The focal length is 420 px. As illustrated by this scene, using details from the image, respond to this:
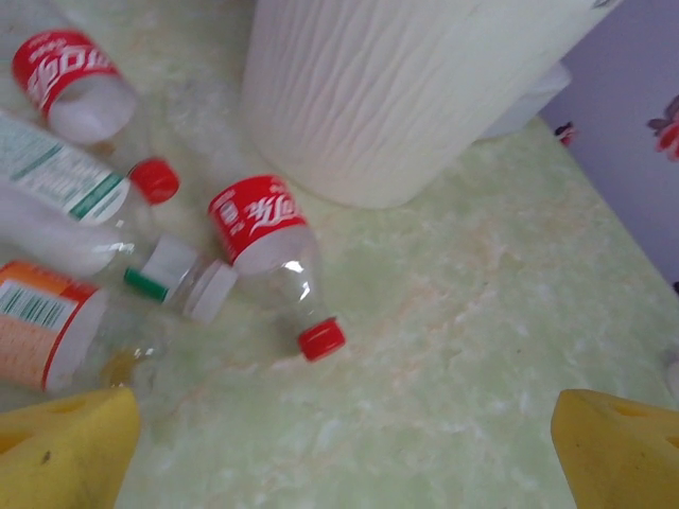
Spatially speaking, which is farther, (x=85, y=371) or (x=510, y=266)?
(x=510, y=266)

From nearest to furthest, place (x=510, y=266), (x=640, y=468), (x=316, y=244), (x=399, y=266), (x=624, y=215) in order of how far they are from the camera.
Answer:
1. (x=640, y=468)
2. (x=316, y=244)
3. (x=399, y=266)
4. (x=510, y=266)
5. (x=624, y=215)

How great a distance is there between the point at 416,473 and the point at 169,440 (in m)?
0.17

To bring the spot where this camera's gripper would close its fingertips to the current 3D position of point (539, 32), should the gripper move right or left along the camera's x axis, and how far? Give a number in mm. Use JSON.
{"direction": "right", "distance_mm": 116}

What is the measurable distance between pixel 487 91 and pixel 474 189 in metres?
0.23

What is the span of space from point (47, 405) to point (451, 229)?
405 mm

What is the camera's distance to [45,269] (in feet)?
0.70

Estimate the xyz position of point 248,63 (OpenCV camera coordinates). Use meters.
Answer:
(-0.076, -0.160, 0.348)

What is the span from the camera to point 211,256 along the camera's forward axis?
1.021ft

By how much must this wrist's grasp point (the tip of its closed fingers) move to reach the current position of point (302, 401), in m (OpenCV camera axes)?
(-0.026, 0.071, 0.188)

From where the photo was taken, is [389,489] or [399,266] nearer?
[389,489]

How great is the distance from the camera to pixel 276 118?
33.5cm

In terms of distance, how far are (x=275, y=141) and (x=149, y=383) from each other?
210 millimetres

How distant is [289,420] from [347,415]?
0.04 metres

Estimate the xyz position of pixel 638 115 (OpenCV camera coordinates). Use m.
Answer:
(0.457, -0.213, 0.631)

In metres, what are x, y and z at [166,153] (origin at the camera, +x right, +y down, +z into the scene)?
(-0.143, -0.083, 0.342)

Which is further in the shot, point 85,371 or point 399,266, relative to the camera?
point 399,266

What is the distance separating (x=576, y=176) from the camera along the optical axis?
62.6 cm

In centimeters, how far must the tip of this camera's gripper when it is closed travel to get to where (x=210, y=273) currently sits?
18.2

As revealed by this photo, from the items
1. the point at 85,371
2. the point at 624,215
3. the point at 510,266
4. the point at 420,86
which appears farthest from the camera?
the point at 624,215

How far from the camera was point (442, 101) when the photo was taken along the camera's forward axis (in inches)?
11.02

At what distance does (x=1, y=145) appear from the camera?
229 millimetres

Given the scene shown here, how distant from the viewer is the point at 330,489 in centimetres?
26.2

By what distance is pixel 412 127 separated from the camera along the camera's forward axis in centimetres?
30.1

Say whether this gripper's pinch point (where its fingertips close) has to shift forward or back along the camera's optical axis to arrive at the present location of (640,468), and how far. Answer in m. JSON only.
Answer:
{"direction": "back", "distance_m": 0.027}

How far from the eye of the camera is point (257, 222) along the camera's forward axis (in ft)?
0.90

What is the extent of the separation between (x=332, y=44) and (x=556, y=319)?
35.4 centimetres
